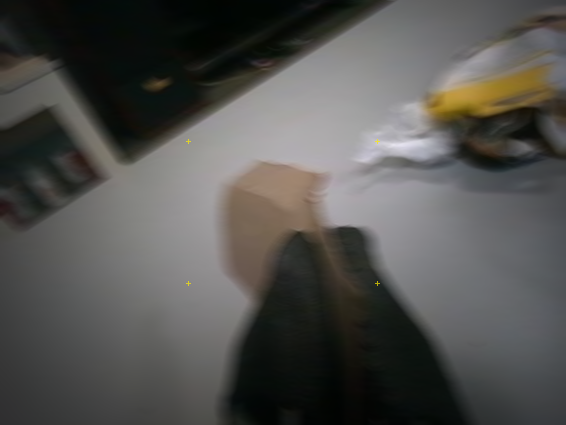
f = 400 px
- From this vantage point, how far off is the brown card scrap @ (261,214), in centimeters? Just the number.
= 13.6
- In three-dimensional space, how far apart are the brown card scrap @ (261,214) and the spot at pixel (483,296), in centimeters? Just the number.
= 13.5
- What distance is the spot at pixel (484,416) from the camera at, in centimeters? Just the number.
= 15.8
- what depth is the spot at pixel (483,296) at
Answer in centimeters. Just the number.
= 20.2
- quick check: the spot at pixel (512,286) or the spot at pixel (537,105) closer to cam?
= spot at pixel (512,286)
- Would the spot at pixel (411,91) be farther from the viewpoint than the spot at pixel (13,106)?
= no
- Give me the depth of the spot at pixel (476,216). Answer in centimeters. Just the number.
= 25.0
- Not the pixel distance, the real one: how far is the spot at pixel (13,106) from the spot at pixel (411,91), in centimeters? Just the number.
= 86.4
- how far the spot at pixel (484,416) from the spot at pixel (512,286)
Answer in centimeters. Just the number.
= 7.2
